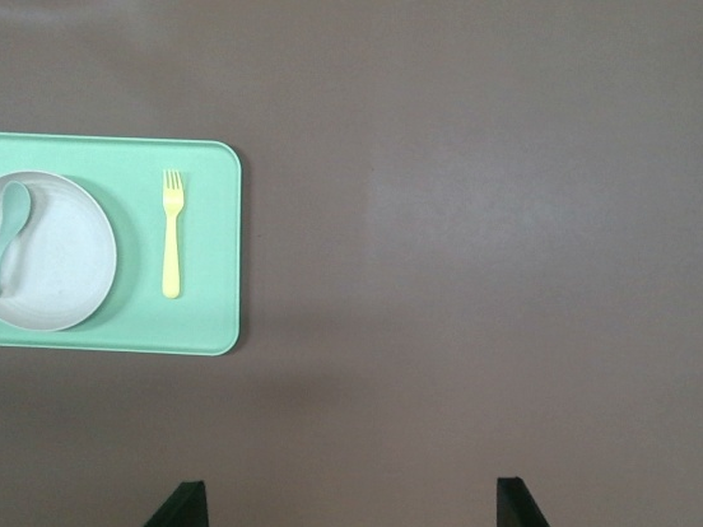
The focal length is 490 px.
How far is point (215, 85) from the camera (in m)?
0.60
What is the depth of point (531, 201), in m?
0.60
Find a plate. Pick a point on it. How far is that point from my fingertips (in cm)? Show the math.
Where the fingertips would meet: pixel (352, 486), depth ≈ 16.4 cm
Plate: pixel (51, 261), depth ≈ 62.3 cm
Forward = object depth − fingertip depth = 62.3 − 16.4 = 45.9 cm
Right of the fingertips ≈ -41.5 cm
Down from the fingertips ≈ -11.8 cm
Straight-line distance = √(forward² + right² + down²) = √(45.9² + (-41.5)² + (-11.8)²) = 63.0 cm
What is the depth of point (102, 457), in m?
0.66
